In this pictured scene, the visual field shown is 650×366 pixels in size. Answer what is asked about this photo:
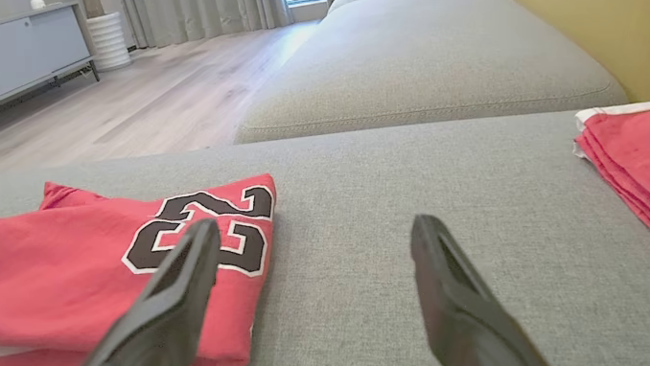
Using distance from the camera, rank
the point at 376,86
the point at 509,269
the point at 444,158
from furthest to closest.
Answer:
1. the point at 376,86
2. the point at 444,158
3. the point at 509,269

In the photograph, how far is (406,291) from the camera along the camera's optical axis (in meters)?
0.249

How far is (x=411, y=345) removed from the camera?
220 mm

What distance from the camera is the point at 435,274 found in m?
0.088

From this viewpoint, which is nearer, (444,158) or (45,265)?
(45,265)

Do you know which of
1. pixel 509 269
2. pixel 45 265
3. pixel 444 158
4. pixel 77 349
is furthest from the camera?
pixel 444 158

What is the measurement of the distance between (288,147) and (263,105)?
27.4 centimetres

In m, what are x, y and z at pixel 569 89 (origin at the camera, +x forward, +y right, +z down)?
(0.605, 0.310, -0.118)

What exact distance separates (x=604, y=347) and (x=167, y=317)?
20.2cm

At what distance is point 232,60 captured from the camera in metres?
2.826

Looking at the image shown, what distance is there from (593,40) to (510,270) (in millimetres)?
673

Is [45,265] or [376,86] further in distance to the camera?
[376,86]

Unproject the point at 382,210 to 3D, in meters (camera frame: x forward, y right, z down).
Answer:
(0.319, 0.038, 0.018)

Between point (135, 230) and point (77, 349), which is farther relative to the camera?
point (135, 230)

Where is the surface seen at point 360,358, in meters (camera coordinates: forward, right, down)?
(0.217, 0.017, 0.082)

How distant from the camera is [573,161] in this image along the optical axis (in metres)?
0.345

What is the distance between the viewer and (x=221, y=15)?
382.4 centimetres

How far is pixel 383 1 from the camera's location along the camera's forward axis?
4.389ft

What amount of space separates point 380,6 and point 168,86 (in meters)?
1.610

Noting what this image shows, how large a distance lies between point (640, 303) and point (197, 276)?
0.222 meters

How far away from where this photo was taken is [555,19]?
0.984 metres

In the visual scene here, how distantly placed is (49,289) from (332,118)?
45.9cm

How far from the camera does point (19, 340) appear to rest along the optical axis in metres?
0.222
